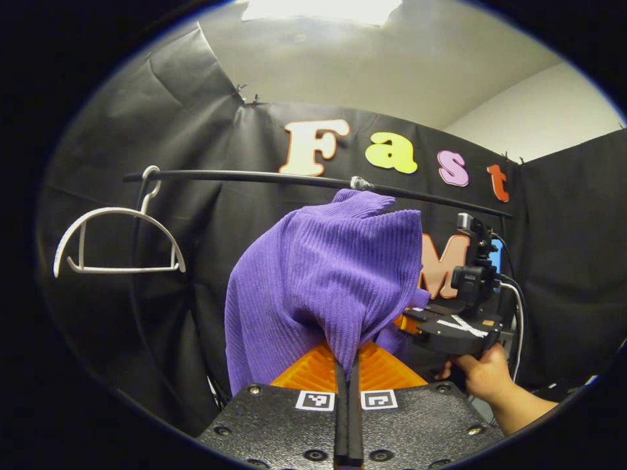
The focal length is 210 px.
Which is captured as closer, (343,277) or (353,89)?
(343,277)

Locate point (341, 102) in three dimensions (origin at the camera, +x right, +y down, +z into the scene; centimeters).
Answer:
(23.2, -166.2, 184.7)

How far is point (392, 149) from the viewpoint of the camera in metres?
0.762

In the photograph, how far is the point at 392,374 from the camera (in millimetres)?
81

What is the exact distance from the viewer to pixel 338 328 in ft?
0.348

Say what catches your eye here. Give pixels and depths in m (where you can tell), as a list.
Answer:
- black rail (321,179): 0.310 m
- purple sweater (321,281)

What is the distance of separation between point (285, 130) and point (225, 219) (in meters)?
0.482

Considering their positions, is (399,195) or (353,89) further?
(353,89)

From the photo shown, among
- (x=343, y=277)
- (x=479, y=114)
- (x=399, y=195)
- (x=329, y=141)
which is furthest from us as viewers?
(x=479, y=114)

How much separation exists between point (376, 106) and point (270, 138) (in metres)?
1.785

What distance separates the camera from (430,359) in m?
0.586

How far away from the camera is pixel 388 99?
1.667m

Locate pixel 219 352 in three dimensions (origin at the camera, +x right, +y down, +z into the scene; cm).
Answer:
(-32.8, 42.6, 53.4)

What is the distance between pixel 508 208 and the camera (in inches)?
28.50

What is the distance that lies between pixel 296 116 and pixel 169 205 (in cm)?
68.4

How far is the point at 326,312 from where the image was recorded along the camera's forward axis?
11.1cm

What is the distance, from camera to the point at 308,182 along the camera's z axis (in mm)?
307
